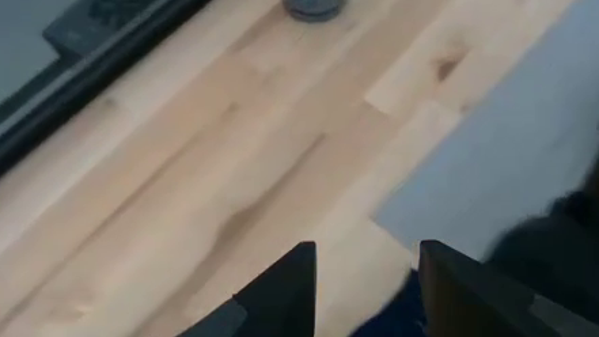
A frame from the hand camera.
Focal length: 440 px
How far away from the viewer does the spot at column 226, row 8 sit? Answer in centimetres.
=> The depth is 43.5 cm.
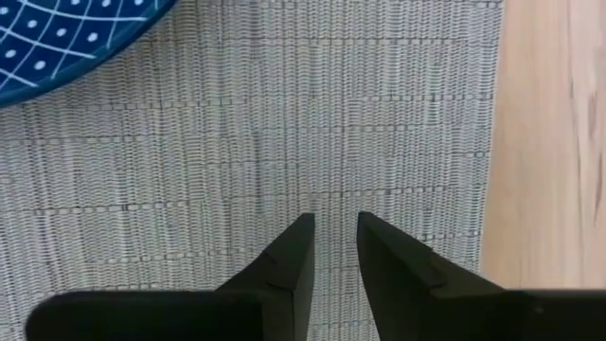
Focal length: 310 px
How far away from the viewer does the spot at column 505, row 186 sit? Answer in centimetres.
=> The depth is 12.8 cm.
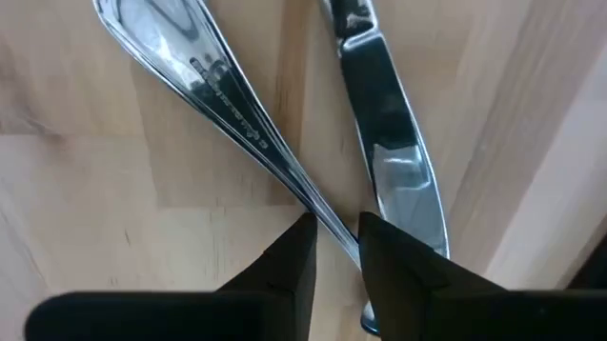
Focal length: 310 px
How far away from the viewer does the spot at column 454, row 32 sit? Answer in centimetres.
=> The depth is 8.2 cm.
